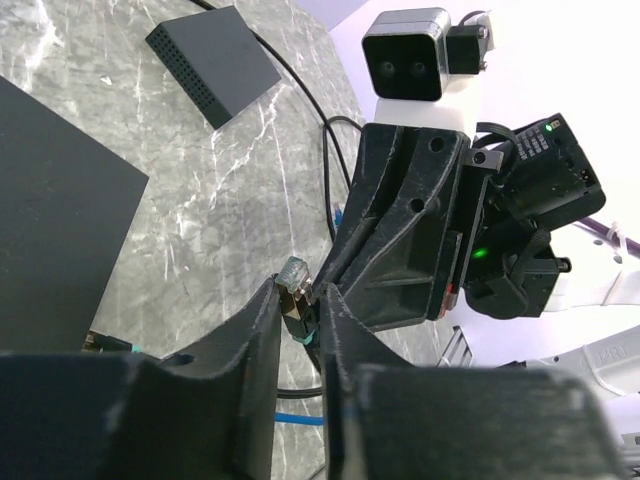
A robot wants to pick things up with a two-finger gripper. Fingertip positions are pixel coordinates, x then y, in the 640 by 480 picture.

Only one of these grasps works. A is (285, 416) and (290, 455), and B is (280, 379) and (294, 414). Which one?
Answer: B

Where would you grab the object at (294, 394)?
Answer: [[287, 378], [292, 414]]

